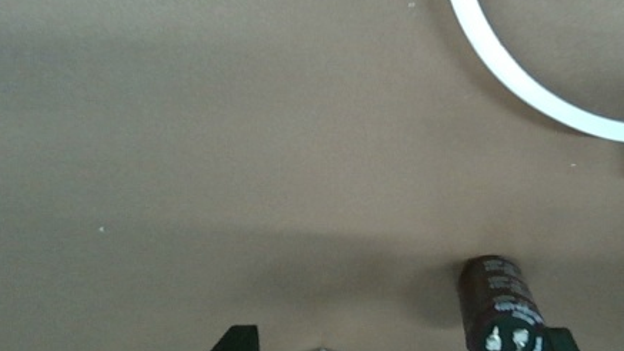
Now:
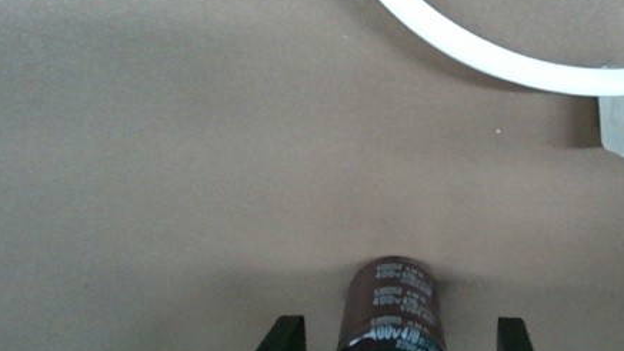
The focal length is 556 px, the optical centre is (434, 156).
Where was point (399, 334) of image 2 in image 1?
[515, 307]
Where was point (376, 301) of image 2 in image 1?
[492, 286]
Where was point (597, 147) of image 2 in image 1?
out of view
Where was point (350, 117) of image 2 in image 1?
[466, 153]
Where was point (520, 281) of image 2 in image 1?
[585, 275]
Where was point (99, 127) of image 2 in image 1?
[287, 158]
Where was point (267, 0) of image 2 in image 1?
[412, 70]
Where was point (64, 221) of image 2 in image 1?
[257, 225]
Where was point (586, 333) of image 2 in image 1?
out of view
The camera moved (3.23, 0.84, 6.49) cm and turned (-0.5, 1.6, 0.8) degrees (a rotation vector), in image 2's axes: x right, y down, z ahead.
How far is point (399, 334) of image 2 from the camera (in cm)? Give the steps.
In image 1: (515, 307)
Lens distortion: small
Corrected for the turn = (515, 307) rotated by (0.5, -1.6, -0.8) degrees = (501, 300)
Parallax in x = 501 - 399 = 102 px
Pixels from centre = 501 - 434 = 67 px
Depth = (focal length * move right - pixels from centre * move ahead) / parallax = (556 * 3.23 - 67 * 6.49) / 102 = (1795.88 - 434.83) / 102 = 1361.05 / 102 = 13.3 cm
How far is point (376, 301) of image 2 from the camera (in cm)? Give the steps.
In image 1: (492, 286)
Lens distortion: small
Corrected for the turn = (492, 286) rotated by (0.5, -1.6, -0.8) degrees = (478, 280)
Parallax in x = 478 - 376 = 102 px
Pixels from centre = 478 - 434 = 44 px
Depth = (focal length * move right - pixels from centre * move ahead) / parallax = (556 * 3.23 - 44 * 6.49) / 102 = (1795.88 - 285.56) / 102 = 1510.32 / 102 = 14.8 cm
